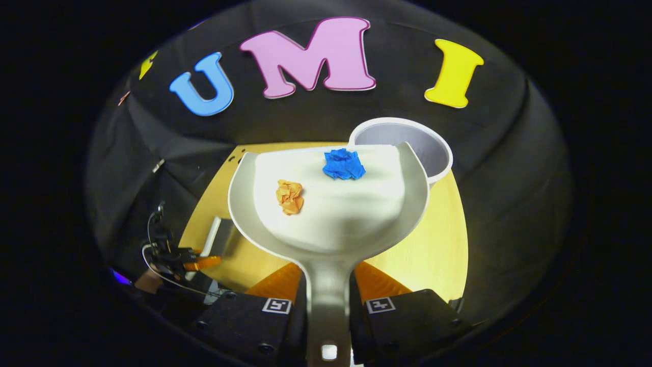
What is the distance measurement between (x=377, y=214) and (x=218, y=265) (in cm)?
45.2

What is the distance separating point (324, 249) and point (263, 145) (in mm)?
610

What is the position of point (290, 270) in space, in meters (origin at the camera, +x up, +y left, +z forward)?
(-0.073, 0.028, 0.110)

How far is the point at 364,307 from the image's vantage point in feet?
0.20

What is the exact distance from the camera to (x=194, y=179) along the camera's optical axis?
2.302 ft

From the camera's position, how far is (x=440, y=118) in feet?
1.27

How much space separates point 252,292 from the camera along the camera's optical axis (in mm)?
74

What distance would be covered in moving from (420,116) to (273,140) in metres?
0.57

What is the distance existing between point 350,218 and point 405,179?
0.267 feet

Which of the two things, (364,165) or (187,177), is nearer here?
(364,165)

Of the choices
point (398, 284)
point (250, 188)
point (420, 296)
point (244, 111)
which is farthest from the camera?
point (244, 111)

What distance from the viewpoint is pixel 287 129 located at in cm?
57.0

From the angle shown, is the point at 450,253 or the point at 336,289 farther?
the point at 450,253

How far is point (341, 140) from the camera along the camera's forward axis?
1.933ft

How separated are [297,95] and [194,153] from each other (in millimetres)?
640

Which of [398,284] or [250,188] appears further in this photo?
[250,188]

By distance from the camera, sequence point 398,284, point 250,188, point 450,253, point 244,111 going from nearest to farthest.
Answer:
point 398,284
point 250,188
point 450,253
point 244,111

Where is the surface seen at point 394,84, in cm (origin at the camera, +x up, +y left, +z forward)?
(31.9, -18.2, 33.2)

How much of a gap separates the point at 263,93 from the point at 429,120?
1.784 feet

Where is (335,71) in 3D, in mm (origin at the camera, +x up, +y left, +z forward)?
(351, -22, 329)

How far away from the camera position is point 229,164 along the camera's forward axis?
57.7 centimetres

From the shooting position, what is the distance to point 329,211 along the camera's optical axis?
0.558ft

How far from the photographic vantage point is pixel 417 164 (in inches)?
6.06
